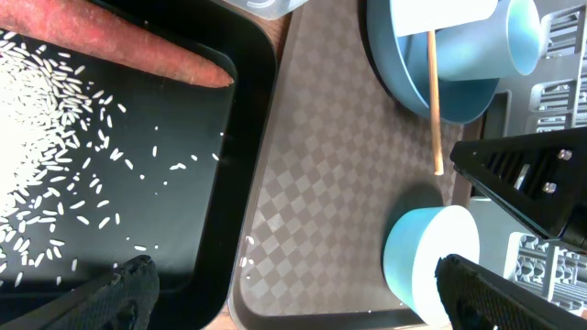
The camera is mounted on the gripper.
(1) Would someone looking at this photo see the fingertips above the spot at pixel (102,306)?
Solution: yes
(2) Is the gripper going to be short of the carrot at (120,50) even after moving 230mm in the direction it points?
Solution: no
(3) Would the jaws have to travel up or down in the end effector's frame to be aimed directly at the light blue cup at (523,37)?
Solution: up
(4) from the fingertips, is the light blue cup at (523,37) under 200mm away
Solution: no
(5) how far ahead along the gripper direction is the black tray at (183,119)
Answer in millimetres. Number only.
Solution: 114
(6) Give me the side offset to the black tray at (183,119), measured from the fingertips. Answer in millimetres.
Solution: 71 left
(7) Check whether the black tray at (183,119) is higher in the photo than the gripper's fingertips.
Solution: yes
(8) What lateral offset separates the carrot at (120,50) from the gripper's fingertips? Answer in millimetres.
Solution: 91 left
